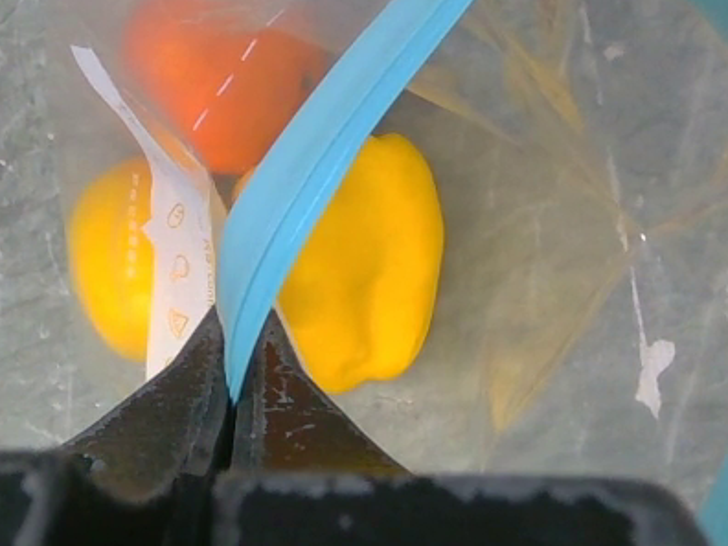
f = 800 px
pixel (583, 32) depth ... 32.0 centimeters
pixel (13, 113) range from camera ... 33.4 centimeters
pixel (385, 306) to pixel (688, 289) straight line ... 13.6 centimeters
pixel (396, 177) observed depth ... 27.4 centimeters
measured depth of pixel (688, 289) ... 33.8 centimeters
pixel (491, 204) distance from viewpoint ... 33.4 centimeters
